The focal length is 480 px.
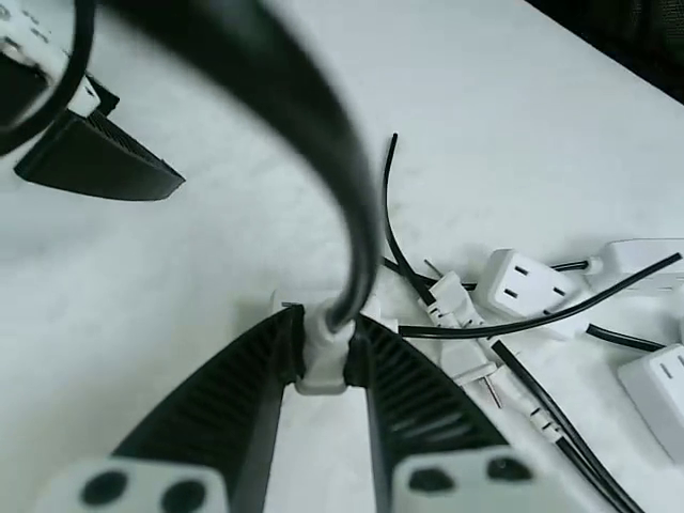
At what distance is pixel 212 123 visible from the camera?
0.28 metres

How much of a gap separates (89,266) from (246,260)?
70 mm

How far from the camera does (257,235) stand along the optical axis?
0.24 m

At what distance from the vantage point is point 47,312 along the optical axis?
20.7 centimetres

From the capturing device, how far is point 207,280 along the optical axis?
227 millimetres

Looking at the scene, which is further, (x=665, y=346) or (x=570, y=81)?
(x=570, y=81)

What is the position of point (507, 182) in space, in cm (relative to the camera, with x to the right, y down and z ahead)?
(9.3, -4.5, 29.2)

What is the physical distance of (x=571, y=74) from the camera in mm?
365

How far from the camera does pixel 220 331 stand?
0.706 ft

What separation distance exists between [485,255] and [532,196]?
5.9 centimetres

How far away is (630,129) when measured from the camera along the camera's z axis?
339 mm

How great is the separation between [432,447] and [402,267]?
0.521 feet

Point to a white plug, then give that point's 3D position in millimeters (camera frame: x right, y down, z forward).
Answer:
(322, 369), at (-8, 29, 123)

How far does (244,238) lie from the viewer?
0.796 feet

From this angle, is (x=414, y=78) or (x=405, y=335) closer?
(x=405, y=335)

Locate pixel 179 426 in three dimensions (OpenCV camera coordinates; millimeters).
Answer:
(-31, 30, 86)

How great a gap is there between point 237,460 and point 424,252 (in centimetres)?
18.8

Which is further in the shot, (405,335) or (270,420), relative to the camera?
(405,335)
